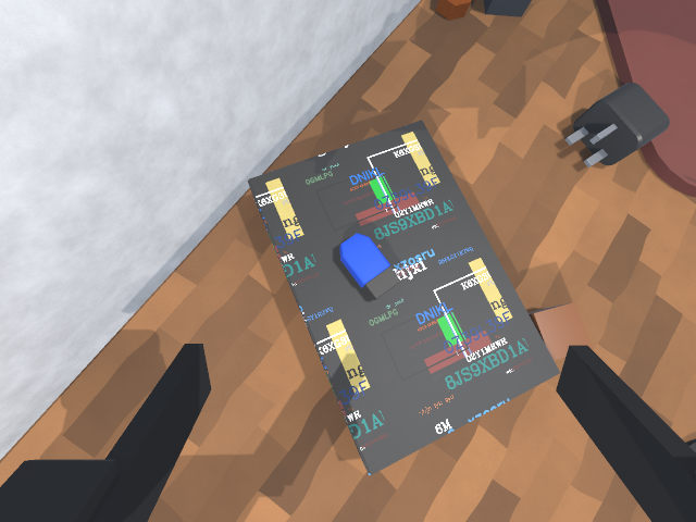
From the wrist camera, does the charger at [620, 124] show up left or right of the gripper? Answer in a sentence.
Answer:
Horizontally, the charger at [620, 124] is offset from the gripper to the right.
The charger at [620, 124] — how far ahead of the fingertips along the approach axis? (in centimetres) Answer in a sentence.
Answer:
The approach-axis offset between the TCP and the charger at [620, 124] is 19.5 cm.
Is the book at [422, 325] within a radius of 23 cm around the gripper fingertips? Write 1 for yes and 0 for no.
Answer:
1
How far in the gripper's pointing direction does the cube at [560, 328] lie beyond the fingertips? (in centimetres) Answer in a sentence.
Answer:
The forward offset of the cube at [560, 328] from the gripper's fingertips along the gripper's pointing direction is 10.5 cm.
